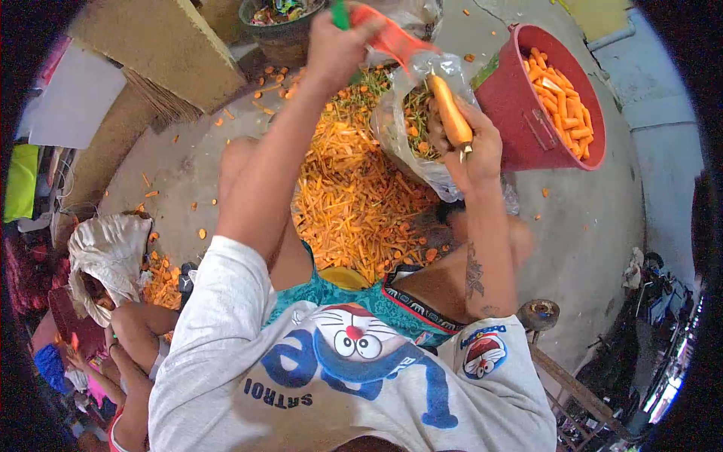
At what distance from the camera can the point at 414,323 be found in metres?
0.414

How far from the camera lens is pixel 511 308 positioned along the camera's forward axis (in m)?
0.288

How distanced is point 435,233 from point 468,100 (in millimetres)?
541

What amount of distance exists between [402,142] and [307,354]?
0.494 meters

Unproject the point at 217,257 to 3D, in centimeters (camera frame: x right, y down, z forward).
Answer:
(-16.3, 3.2, 23.1)

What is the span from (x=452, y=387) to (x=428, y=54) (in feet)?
2.228

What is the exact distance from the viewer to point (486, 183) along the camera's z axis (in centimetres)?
24.1

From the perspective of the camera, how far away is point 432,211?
2.858 feet

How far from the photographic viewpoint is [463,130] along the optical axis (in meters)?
0.228

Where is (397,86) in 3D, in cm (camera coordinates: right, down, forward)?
(10.1, -36.3, 50.2)

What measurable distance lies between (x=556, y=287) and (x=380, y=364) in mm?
1467

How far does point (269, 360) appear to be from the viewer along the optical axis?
0.182 meters

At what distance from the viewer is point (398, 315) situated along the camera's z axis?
1.436ft

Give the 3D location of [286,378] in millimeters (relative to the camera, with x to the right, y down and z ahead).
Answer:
(-69, 142, 181)

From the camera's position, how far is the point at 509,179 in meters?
0.912

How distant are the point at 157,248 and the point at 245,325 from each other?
105.7 centimetres

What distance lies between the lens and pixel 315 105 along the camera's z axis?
0.231 meters
